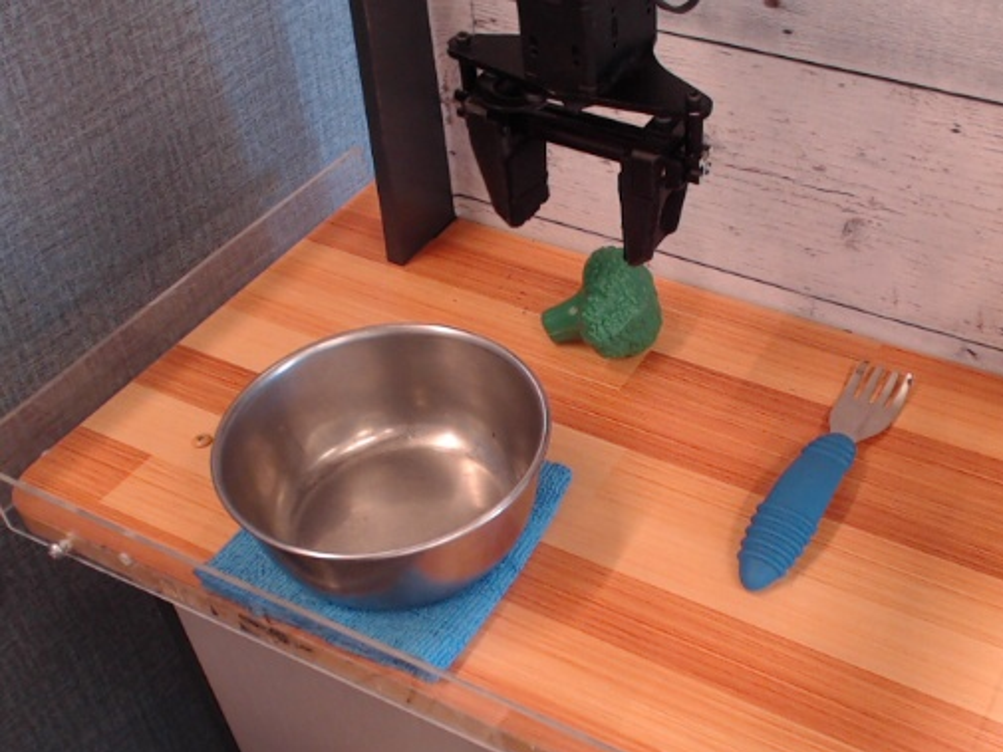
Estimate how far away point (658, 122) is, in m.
0.413
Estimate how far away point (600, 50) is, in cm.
39.9
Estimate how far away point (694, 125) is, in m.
0.404
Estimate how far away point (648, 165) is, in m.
0.408
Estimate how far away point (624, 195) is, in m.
0.423
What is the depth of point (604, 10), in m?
0.392
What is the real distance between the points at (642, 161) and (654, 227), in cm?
2.8
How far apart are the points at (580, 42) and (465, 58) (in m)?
0.057
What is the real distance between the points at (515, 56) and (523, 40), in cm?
2.2
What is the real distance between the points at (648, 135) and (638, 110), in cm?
1.1
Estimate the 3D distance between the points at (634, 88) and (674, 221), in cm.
5.9
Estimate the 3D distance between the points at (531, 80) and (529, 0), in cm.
2.9
